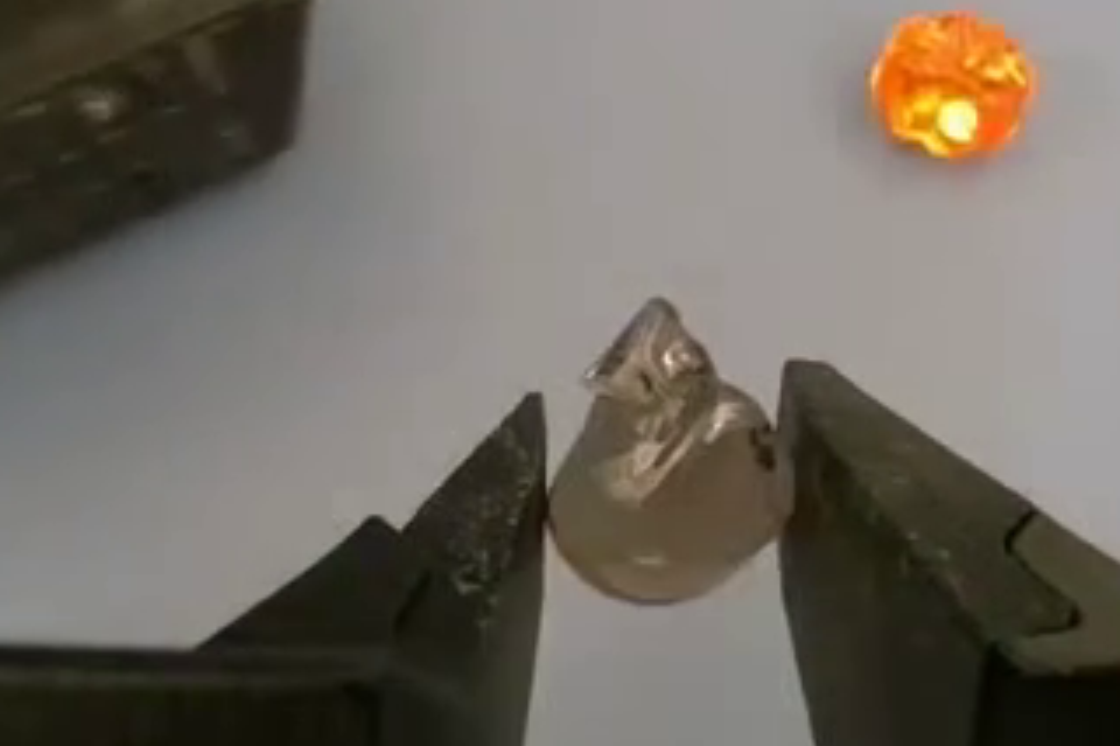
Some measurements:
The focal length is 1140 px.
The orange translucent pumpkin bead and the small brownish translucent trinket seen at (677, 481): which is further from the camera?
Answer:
The orange translucent pumpkin bead
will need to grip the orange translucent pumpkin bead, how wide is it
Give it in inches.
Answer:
About 0.9 in
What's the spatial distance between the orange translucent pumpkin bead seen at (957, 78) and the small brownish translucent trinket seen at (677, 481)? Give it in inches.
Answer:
About 4.4 in
